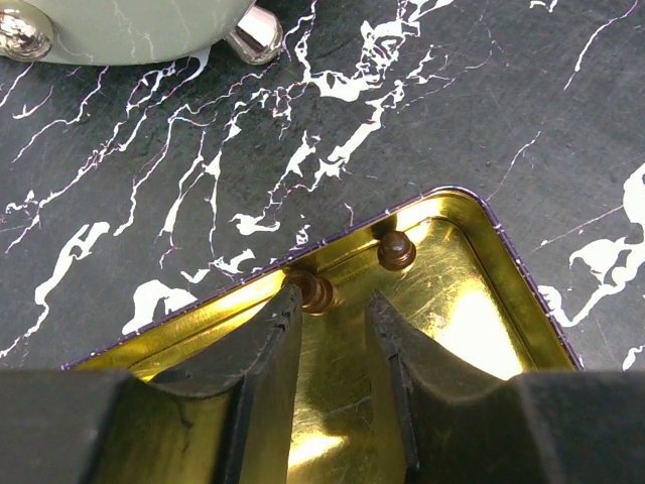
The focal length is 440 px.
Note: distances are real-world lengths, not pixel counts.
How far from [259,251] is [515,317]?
112 millimetres

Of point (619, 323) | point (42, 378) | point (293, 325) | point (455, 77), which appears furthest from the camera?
point (455, 77)

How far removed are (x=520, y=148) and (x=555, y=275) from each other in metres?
0.056

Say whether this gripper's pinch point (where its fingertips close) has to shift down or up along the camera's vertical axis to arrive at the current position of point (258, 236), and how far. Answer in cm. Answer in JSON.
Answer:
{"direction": "up", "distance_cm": 2.2}

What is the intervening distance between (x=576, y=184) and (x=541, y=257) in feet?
0.115

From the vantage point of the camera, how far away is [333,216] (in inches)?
7.74

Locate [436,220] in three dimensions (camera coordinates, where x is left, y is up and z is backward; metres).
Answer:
(-0.048, 0.009, -0.180)

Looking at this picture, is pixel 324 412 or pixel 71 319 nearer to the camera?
pixel 324 412

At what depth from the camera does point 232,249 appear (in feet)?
0.665

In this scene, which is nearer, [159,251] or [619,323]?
[619,323]

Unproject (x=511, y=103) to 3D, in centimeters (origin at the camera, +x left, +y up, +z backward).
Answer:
(-8.4, 6.2, -19.0)

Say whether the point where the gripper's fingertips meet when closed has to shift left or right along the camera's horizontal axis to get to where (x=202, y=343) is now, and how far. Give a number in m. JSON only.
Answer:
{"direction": "left", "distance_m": 0.055}

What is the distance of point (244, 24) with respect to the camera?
195mm

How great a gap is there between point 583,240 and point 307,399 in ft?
0.432

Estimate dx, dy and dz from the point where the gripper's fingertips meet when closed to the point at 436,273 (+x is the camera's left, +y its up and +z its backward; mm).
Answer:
(-44, 6, -29)

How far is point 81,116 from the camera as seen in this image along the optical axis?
232 mm

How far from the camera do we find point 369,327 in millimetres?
120

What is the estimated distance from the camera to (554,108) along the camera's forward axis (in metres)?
0.186

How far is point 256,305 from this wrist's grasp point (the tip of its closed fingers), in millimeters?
51

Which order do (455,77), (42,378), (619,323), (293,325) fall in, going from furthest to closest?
1. (455,77)
2. (619,323)
3. (293,325)
4. (42,378)

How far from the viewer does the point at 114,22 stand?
17.0 cm

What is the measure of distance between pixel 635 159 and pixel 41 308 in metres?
0.280

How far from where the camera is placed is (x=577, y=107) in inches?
7.26

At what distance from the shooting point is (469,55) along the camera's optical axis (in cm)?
19.8

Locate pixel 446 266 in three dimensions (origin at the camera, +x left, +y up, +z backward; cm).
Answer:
(-5.1, -1.0, -17.7)

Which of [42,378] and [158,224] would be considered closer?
[42,378]

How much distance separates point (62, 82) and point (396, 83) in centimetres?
17.8
